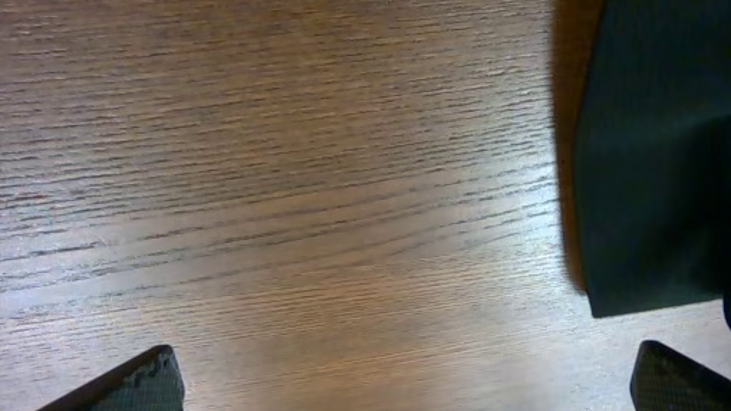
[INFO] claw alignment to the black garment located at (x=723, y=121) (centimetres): 10.1 to the right, 3.0 up
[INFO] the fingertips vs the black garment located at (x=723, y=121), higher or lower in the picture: lower
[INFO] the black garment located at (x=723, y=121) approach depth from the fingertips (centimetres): 7.5
